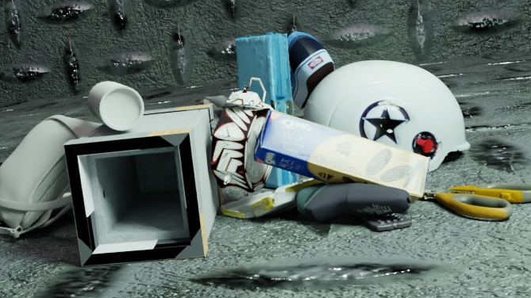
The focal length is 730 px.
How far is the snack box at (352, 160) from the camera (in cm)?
89.5
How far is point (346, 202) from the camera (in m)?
0.841
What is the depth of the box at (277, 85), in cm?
110.8
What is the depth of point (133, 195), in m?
0.858
